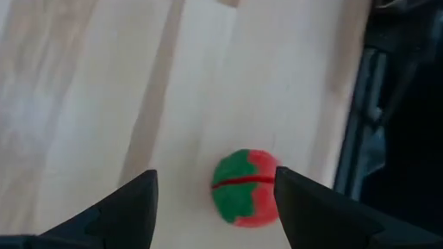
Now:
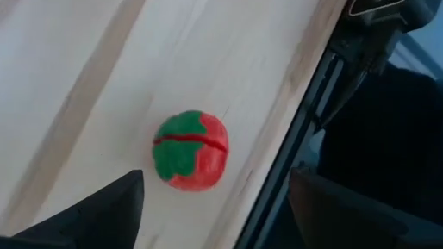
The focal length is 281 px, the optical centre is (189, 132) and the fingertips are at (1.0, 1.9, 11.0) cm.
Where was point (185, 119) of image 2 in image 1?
[236, 161]
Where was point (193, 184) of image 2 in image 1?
[256, 221]
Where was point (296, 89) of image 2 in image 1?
[340, 95]
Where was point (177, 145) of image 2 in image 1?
[234, 188]
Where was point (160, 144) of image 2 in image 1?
[218, 189]
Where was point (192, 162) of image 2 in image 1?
[250, 202]
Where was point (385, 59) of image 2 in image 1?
[435, 43]
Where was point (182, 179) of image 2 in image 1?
[245, 219]
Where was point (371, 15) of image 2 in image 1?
[405, 1]
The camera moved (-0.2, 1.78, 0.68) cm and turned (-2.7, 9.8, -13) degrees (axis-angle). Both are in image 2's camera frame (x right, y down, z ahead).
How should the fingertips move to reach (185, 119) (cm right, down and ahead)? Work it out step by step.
Same point in image 1: (236, 161)
Lens distortion: small
Corrected for the turn = (236, 161) rotated by (2.7, -9.8, 13) degrees = (182, 152)
Shift in y = 152 - 119 = 33 px
Pixels from centre = 152 - 132 = 20 px
Depth = (focal length · move down - pixels from centre · move ahead) / shift = (281 · 1.78 - 20 · 0.68) / 33 = (500.18 - 13.6) / 33 = 486.58 / 33 = 14.7 cm
Right of the camera = (x - centre x) · depth / focal length = (185 - 189) · 14.7 / 281 = -0.2 cm
Down from the camera = (y - centre y) · depth / focal length = (119 - 132) · 14.7 / 281 = -0.7 cm
From the fingertips = (right, down, depth) - fingertips = (-0.2, -0.7, 14.7) - (1.0, 1.9, 11.0) = (-1.2, -2.6, 3.7) cm
If I closed now, would that point be between the fingertips? no
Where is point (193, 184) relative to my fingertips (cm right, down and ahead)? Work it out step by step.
Same point in image 1: (256, 221)
Lens distortion: small
Corrected for the turn = (256, 221) rotated by (2.7, -9.8, 13) degrees = (187, 212)
Shift in y = 212 - 184 = 28 px
Pixels from centre = 212 - 132 = 80 px
Depth = (focal length · move down - pixels from centre · move ahead) / shift = (281 · 1.78 - 80 · 0.68) / 28 = (500.18 - 54.4) / 28 = 445.78 / 28 = 15.9 cm
Right of the camera = (x - centre x) · depth / focal length = (193 - 189) · 15.9 / 281 = 0.2 cm
Down from the camera = (y - centre y) · depth / focal length = (184 - 132) · 15.9 / 281 = 2.9 cm
From the fingertips = (right, down, depth) - fingertips = (0.2, 2.9, 15.9) - (1.0, 1.9, 11.0) = (-0.8, 1.0, 4.9) cm
If I closed now, would that point be between the fingertips? no
